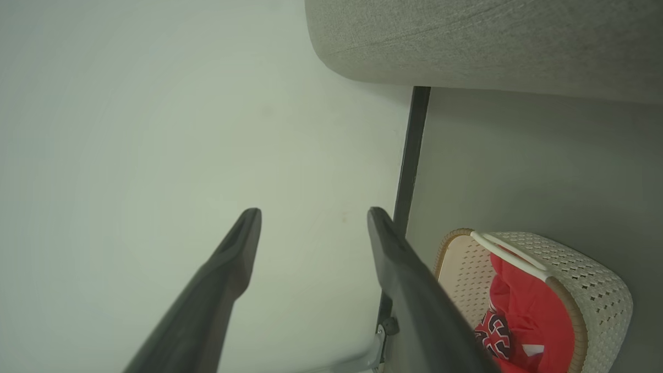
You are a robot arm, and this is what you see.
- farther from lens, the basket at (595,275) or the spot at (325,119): the spot at (325,119)
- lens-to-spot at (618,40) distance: 0.13 metres
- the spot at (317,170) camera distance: 0.68 metres
